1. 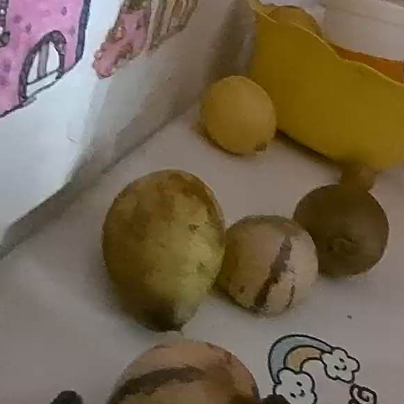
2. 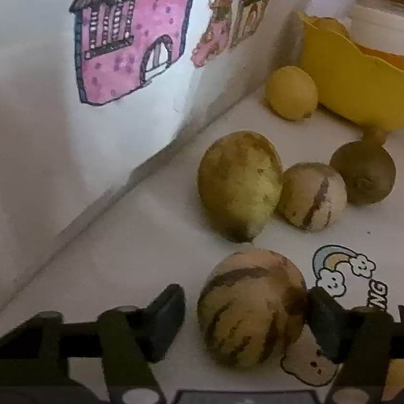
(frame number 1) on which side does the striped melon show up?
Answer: right
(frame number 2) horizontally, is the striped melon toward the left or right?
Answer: right
